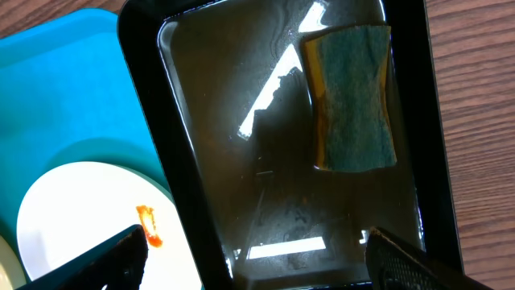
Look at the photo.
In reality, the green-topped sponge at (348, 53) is 47 millimeters wide.
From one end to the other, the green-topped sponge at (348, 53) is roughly 93 millimeters.
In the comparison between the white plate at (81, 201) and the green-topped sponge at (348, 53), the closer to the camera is the green-topped sponge.
